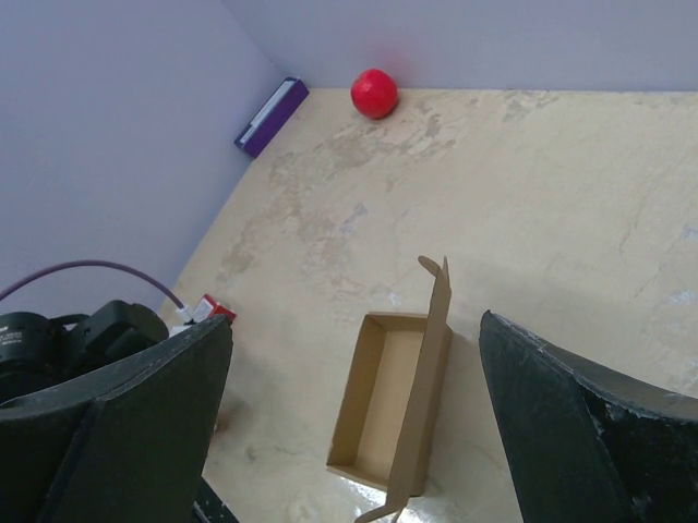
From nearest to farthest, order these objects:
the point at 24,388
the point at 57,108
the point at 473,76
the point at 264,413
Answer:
the point at 24,388
the point at 264,413
the point at 473,76
the point at 57,108

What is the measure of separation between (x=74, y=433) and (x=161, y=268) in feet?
2.925

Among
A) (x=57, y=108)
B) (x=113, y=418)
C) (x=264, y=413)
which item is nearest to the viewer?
(x=113, y=418)

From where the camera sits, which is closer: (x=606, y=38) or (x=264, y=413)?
(x=606, y=38)

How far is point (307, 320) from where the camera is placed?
632 millimetres

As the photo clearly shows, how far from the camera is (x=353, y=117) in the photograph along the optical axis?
0.792 m

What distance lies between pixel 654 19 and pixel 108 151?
0.816 metres

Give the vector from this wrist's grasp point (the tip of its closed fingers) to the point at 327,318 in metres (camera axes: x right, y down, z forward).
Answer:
(-0.041, 0.054, 0.465)

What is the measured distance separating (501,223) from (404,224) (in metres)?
0.139

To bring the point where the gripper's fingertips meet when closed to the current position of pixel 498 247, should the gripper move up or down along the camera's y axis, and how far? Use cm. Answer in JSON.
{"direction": "up", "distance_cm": 4.3}

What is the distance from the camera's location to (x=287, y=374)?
60.6 centimetres

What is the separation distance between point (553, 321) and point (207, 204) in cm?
72.5

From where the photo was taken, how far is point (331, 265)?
25.83 inches

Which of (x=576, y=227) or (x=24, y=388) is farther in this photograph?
(x=576, y=227)

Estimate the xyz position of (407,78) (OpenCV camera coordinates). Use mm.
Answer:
(85, -322, 727)

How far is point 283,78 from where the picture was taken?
939mm

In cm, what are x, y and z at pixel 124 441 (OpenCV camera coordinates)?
(-4.4, 3.3, 8.0)

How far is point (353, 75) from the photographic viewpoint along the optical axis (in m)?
0.799

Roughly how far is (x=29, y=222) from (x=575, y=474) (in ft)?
2.837

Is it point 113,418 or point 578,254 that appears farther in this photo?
point 578,254

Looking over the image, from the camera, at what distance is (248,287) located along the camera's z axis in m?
0.734

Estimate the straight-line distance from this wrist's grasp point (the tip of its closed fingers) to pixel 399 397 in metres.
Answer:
0.382

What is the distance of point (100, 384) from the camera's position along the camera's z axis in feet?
0.274

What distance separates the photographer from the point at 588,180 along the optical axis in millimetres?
501

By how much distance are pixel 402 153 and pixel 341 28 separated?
234 mm

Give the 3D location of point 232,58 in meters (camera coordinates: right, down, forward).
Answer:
(-0.251, -0.423, 0.857)

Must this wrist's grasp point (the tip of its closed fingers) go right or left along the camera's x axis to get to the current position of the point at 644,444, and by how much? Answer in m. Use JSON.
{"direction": "right", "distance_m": 0.044}
